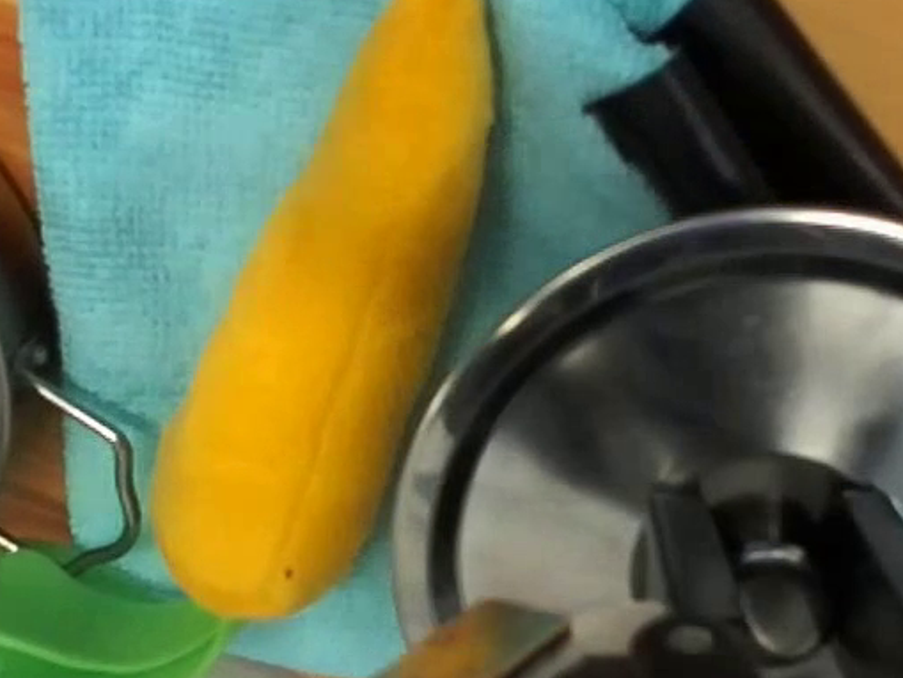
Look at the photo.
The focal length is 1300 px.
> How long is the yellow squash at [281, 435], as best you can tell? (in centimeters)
9.7 cm.
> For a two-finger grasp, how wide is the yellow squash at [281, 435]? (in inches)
1.2 in.
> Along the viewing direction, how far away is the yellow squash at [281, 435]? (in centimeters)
18.9 cm.
